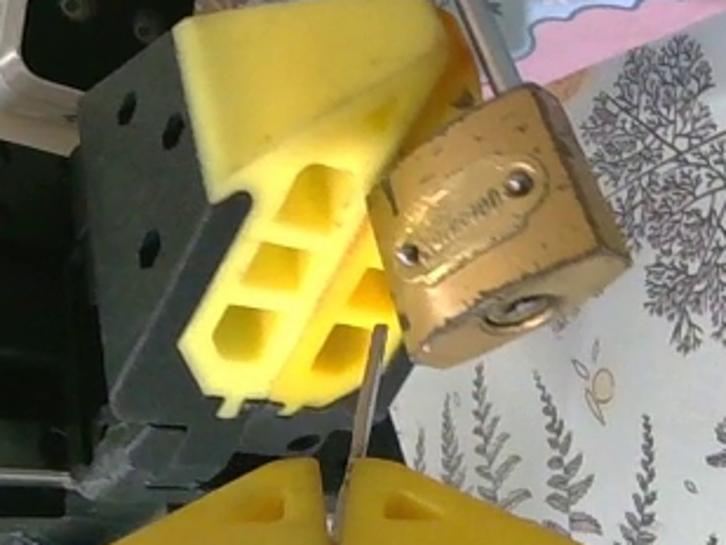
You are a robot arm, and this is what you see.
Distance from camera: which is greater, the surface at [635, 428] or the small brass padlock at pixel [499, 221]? The surface at [635, 428].
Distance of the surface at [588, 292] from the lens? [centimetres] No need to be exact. 11 centimetres.
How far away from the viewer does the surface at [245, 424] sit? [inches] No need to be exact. 6 inches.
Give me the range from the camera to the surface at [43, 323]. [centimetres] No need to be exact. 16 centimetres.
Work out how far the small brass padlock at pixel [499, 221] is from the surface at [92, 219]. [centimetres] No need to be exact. 7 centimetres.
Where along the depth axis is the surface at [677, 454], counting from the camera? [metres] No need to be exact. 0.18 metres.
